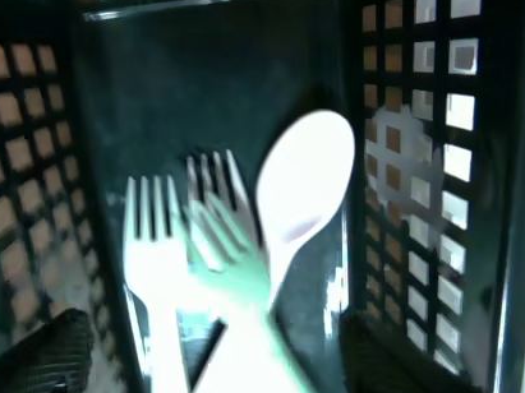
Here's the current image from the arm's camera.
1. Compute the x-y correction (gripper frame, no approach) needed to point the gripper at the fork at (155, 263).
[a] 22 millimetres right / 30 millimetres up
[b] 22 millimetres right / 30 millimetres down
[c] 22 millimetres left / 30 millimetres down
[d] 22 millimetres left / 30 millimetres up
c
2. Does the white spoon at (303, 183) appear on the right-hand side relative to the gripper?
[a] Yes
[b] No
a
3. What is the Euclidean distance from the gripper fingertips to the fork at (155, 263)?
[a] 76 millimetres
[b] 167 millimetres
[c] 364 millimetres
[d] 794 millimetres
a
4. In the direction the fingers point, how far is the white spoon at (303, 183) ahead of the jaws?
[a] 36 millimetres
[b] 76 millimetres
b
